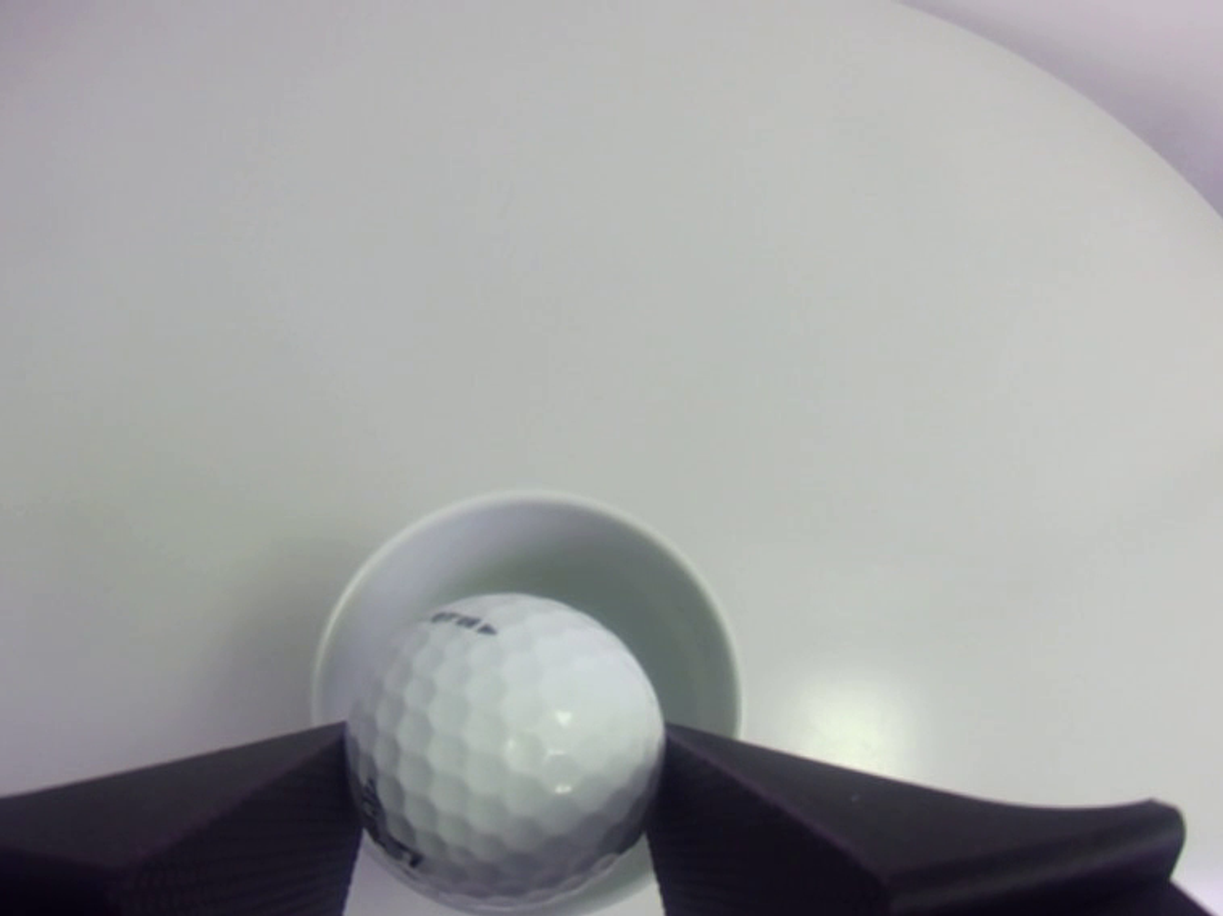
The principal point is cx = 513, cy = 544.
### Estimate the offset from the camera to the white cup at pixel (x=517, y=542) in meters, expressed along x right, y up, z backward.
(0.001, 0.000, -0.151)

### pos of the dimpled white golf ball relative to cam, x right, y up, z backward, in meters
(-0.002, -0.027, -0.112)

